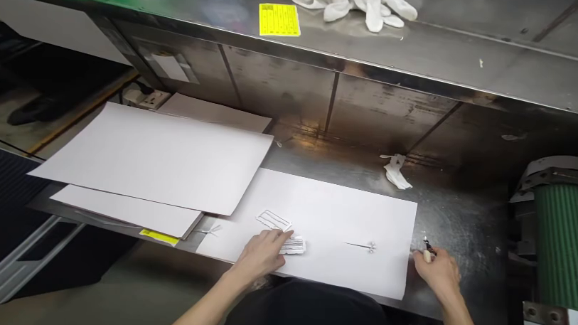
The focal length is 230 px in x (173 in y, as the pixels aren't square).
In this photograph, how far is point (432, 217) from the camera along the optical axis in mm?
546

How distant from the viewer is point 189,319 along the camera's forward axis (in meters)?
0.311

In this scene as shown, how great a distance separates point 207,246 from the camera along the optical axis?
0.527 metres

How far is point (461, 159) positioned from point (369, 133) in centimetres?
28.8

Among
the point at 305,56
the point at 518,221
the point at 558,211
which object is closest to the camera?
the point at 305,56

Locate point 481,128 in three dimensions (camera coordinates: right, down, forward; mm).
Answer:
(434, -102, 476)

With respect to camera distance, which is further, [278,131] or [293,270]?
[278,131]

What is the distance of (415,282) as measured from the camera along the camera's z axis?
1.478ft

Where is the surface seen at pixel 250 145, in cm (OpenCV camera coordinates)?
(-9.9, -5.4, 63.4)

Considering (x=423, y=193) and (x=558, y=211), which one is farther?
(x=423, y=193)

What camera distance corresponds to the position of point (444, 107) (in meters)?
0.459

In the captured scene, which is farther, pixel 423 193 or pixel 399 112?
pixel 423 193

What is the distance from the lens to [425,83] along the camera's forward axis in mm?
288

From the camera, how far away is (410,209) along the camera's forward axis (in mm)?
557

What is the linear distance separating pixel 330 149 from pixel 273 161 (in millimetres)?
175

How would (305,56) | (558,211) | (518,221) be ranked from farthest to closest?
(518,221)
(558,211)
(305,56)

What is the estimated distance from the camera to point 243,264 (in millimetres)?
400

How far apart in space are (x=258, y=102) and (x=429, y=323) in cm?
93.6

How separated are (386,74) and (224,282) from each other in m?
0.480

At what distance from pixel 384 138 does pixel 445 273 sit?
1.495ft

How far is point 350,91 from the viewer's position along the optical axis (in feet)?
1.698

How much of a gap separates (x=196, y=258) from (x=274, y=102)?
1.092 meters

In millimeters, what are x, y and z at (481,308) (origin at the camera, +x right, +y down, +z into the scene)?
(443, 446, 412)
